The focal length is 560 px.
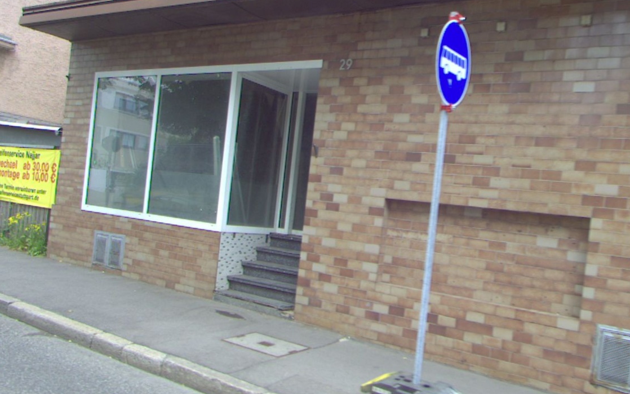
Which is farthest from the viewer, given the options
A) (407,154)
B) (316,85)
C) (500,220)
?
(316,85)

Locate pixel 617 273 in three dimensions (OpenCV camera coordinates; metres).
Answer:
(2.69, 0.65, 4.63)

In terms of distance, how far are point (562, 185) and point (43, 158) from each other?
361 inches

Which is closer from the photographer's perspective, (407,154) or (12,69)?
(407,154)

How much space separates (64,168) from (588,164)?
27.7ft

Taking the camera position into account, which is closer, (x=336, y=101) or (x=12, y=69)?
(x=336, y=101)

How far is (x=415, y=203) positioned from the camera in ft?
19.8

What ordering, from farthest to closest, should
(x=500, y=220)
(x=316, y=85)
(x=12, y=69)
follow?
(x=12, y=69) > (x=316, y=85) > (x=500, y=220)

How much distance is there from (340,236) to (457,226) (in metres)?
1.44

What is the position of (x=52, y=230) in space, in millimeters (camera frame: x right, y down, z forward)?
(-4420, 576, 10125)

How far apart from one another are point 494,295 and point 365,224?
1649mm

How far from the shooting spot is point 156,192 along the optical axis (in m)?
8.66

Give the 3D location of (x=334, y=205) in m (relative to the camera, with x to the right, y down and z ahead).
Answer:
(0.24, 0.10, 6.57)

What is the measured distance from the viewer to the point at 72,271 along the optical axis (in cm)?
914

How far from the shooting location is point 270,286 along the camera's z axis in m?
7.31

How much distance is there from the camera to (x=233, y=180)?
787 centimetres

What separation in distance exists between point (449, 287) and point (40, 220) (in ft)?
26.4

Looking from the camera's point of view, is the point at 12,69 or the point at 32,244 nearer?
the point at 32,244

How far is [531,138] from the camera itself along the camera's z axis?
5.17 meters

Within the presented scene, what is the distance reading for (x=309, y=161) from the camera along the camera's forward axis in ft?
27.8

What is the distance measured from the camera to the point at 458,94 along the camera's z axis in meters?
4.17

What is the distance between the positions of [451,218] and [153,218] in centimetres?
474

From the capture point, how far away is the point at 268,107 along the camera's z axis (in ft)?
27.5
